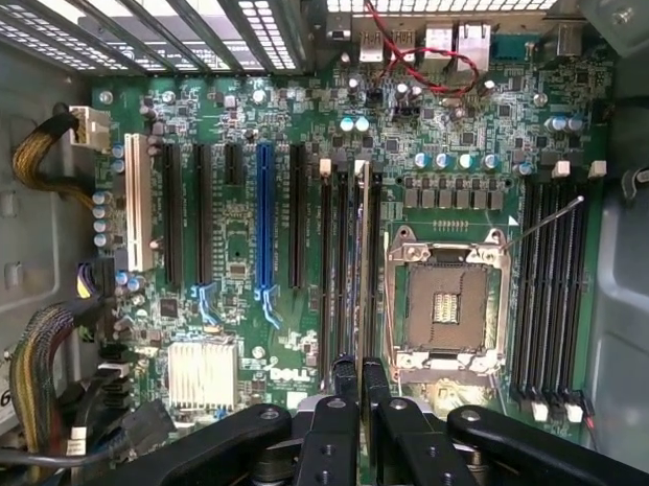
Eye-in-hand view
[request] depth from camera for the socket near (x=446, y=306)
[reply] 26.1 cm or so.
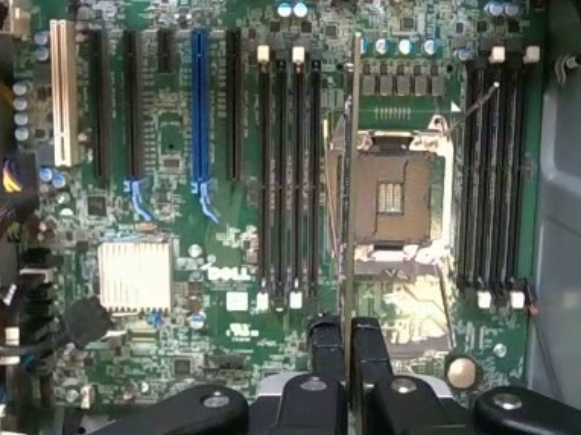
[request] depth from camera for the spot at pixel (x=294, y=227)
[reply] 37.3 cm or so.
